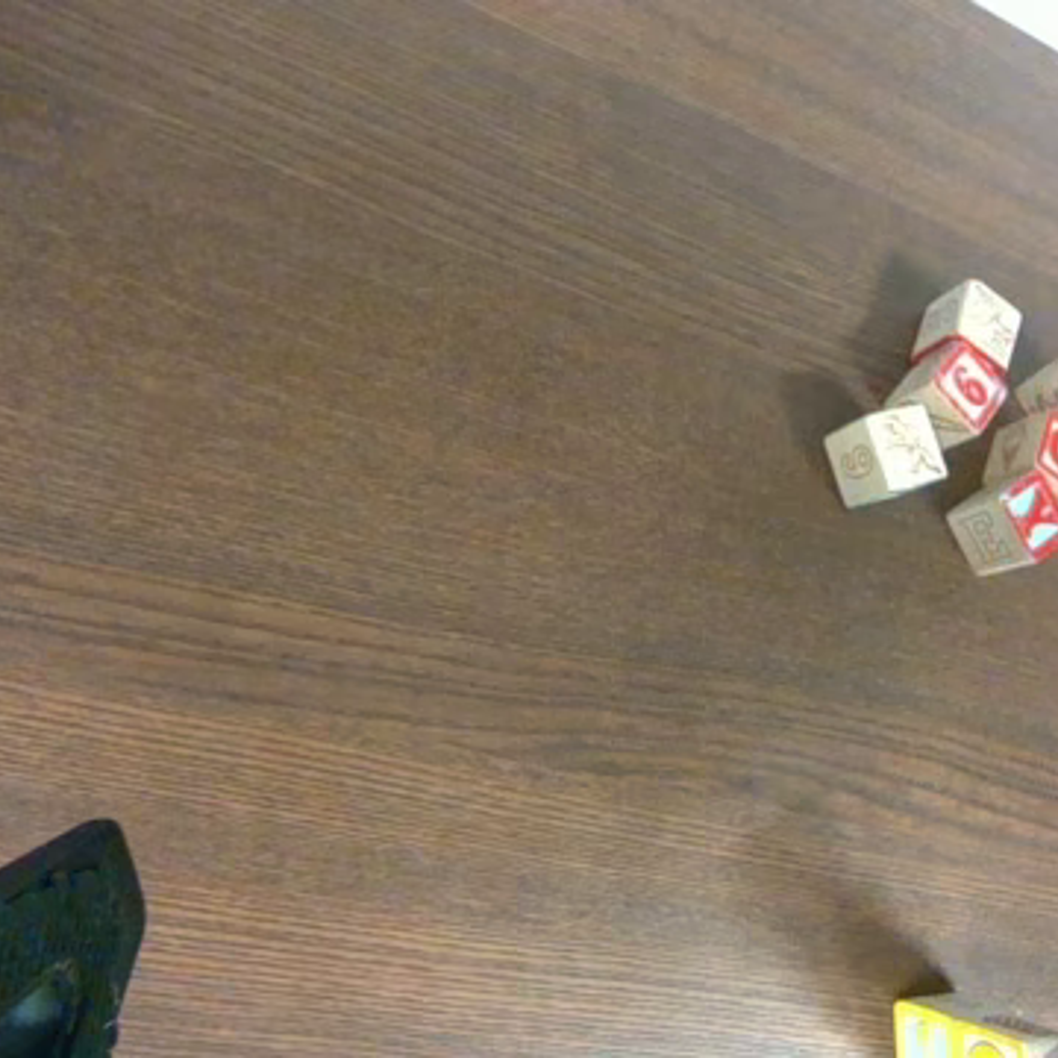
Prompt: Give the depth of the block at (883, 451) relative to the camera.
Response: about 36.5 cm

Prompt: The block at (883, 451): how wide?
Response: about 3.9 cm

